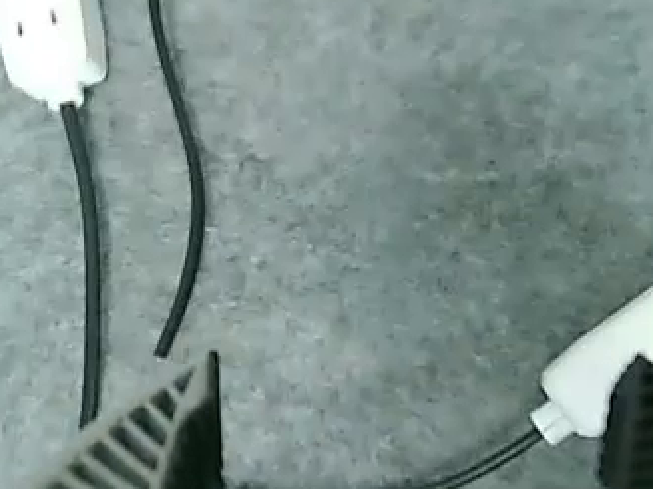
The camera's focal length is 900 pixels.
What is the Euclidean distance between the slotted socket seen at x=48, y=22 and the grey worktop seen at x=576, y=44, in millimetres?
141
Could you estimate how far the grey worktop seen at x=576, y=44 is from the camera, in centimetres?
23.1
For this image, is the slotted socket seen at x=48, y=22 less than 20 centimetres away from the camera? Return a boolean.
False
